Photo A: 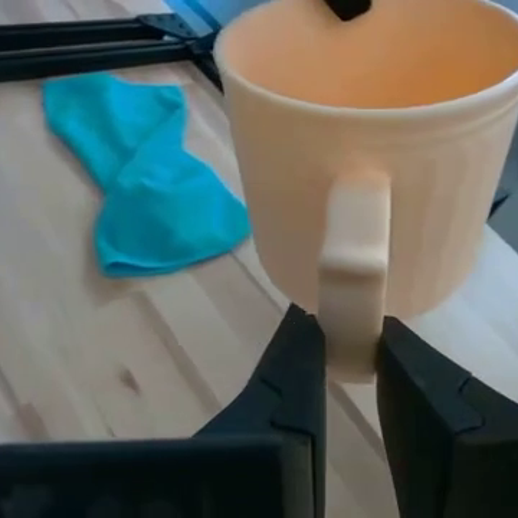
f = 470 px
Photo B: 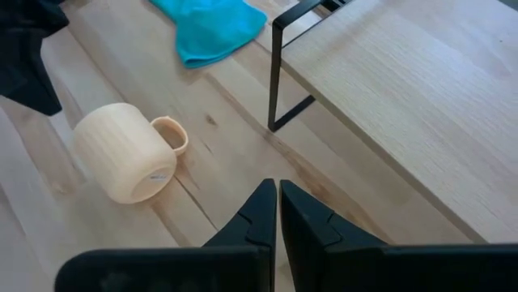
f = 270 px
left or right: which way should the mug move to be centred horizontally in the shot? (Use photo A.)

Left

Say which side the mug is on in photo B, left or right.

Left

